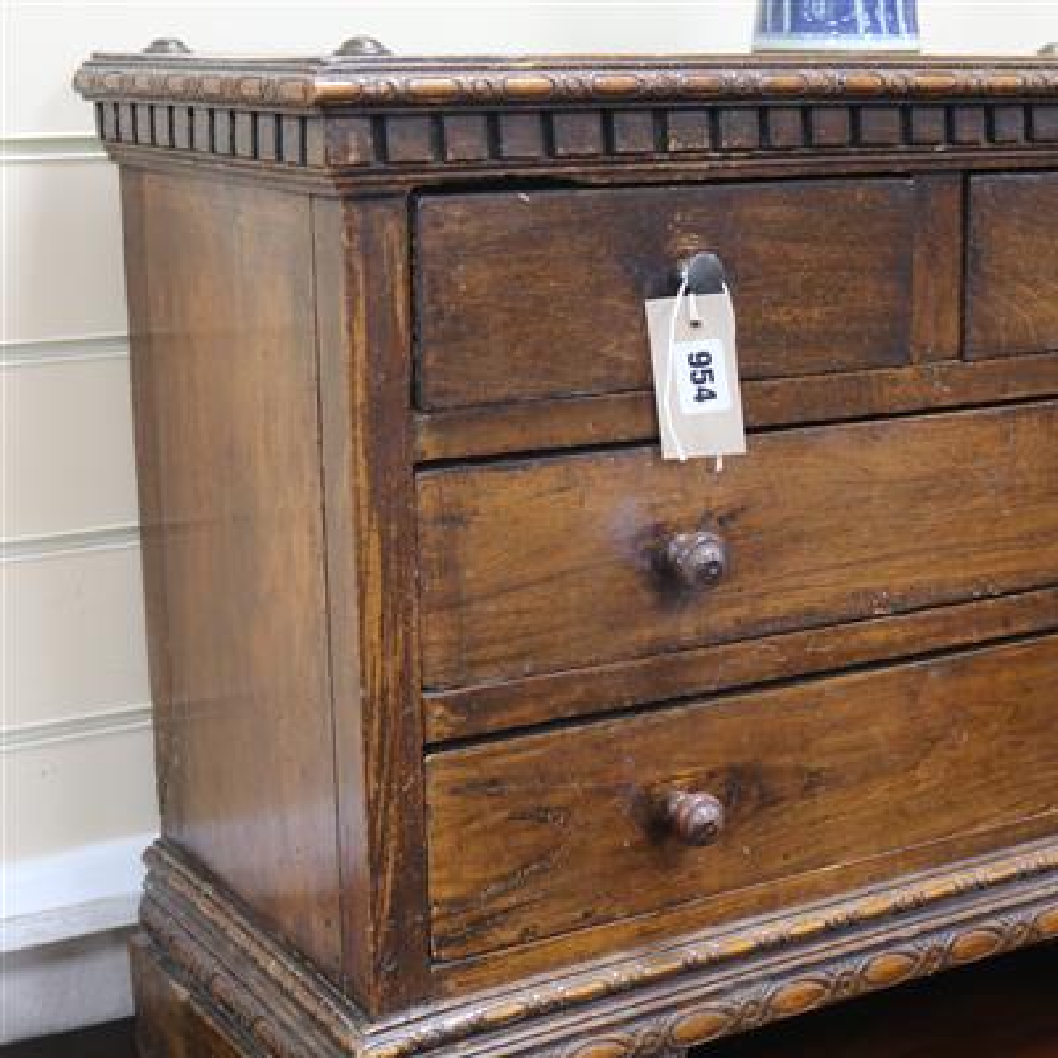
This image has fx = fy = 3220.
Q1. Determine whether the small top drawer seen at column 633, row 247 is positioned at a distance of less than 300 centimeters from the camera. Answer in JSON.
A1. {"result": true}

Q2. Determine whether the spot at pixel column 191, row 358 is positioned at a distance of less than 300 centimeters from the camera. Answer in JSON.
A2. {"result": true}

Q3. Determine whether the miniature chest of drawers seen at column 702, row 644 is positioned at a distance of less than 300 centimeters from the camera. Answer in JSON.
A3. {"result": true}

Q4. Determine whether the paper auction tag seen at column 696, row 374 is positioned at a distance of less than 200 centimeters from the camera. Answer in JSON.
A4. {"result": true}

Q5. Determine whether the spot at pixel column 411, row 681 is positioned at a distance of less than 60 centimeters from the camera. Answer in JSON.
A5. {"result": false}

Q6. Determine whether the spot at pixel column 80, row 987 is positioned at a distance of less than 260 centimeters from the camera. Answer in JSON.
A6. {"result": true}

